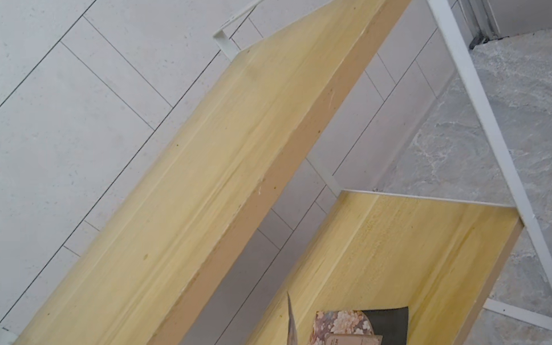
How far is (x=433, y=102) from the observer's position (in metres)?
0.707

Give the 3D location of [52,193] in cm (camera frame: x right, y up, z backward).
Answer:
(-26.6, -2.8, -47.6)

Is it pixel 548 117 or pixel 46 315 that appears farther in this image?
pixel 548 117

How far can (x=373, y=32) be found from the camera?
0.568 feet

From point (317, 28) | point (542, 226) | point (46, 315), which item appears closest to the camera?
point (317, 28)

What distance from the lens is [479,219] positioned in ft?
0.885

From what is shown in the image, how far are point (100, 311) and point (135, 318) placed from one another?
0.159ft

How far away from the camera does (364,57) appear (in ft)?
0.559

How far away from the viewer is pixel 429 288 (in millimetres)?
260

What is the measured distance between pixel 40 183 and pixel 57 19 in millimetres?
171

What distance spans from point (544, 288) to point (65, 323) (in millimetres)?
417

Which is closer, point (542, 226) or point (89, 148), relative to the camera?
point (542, 226)

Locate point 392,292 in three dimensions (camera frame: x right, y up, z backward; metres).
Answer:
(0.089, -0.087, -0.279)

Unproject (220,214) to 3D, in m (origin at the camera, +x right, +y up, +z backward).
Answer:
(-0.022, -0.017, -0.155)

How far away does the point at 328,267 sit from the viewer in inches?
13.75

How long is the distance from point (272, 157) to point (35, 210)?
1.401ft

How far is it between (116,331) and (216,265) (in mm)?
56

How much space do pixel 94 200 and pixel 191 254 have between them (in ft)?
1.300

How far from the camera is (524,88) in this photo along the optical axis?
1.857 ft

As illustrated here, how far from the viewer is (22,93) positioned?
45.6cm

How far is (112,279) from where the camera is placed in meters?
0.205

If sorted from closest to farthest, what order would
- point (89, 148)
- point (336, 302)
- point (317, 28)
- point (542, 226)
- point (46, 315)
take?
point (317, 28), point (46, 315), point (336, 302), point (542, 226), point (89, 148)

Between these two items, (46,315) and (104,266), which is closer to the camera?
(104,266)
